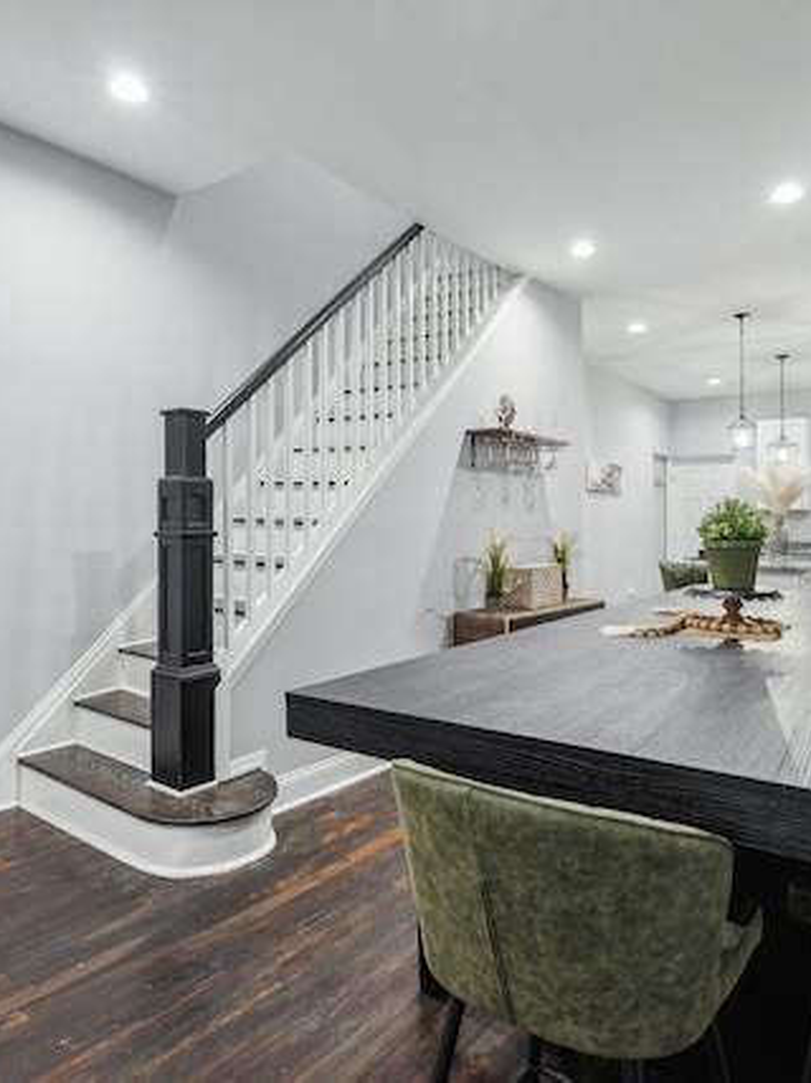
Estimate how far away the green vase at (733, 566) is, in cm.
232.6
